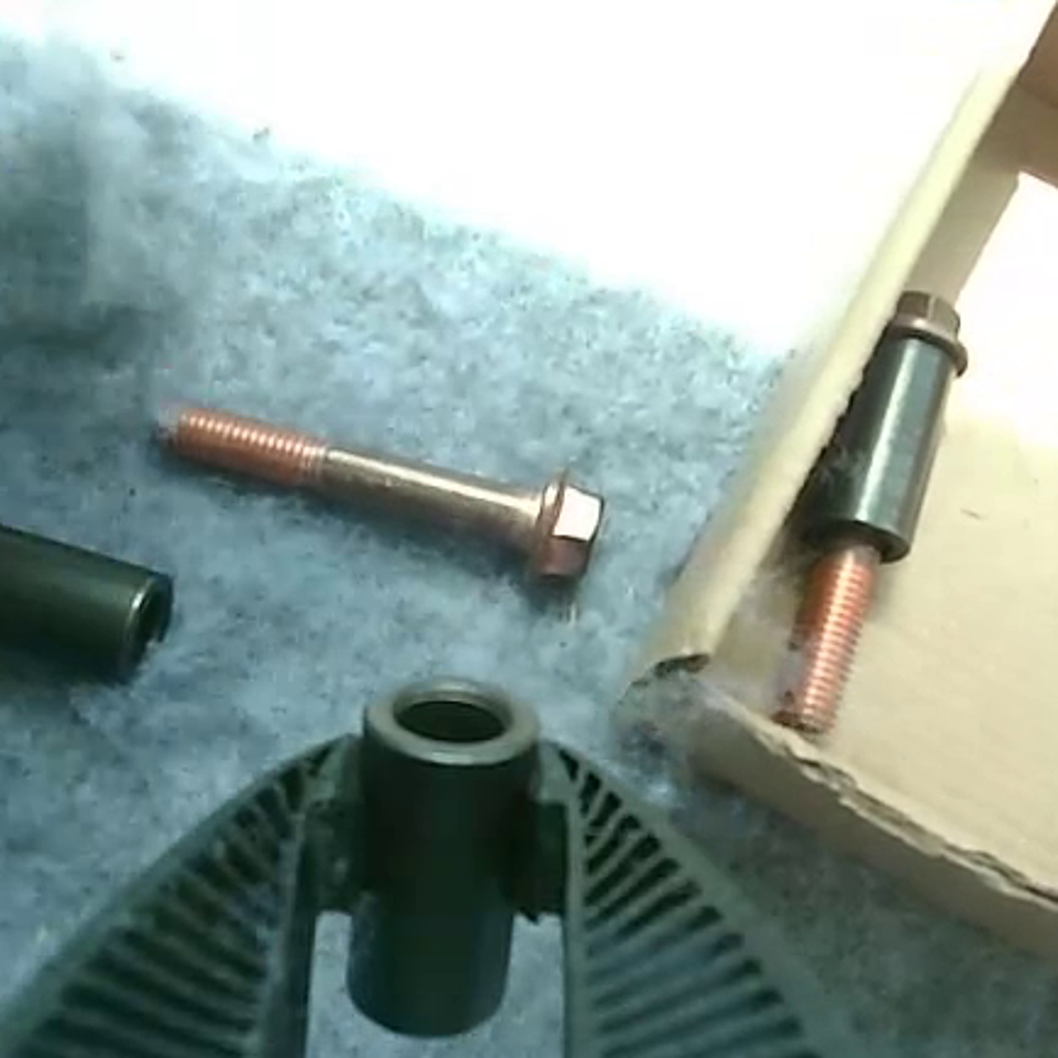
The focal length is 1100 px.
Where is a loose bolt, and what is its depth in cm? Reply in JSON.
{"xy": [401, 489], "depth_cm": 17.9}
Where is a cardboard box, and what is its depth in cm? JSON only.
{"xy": [1010, 714], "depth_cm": 18.3}
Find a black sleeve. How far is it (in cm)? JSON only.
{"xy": [443, 907], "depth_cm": 11.6}
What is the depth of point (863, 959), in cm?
17.2
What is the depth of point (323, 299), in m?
0.195
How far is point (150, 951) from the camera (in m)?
0.089
